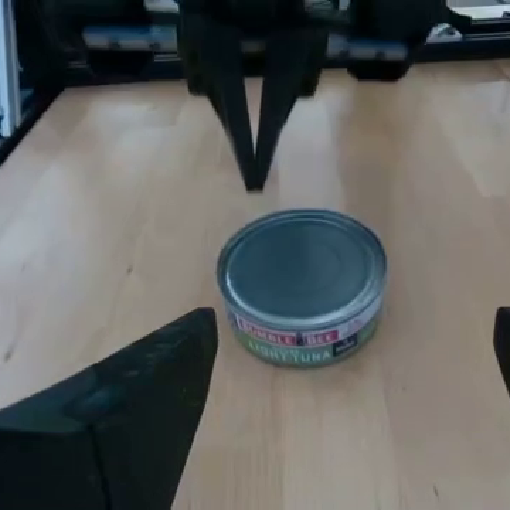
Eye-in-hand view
Would the tin near (302, 261) make it through a 20 cm-wide passage? Write 1 for yes and 0 for no.
1
What's the distance to the tin near (302, 261) from the camera position (centimeters)? A rough figure will do.
23 cm
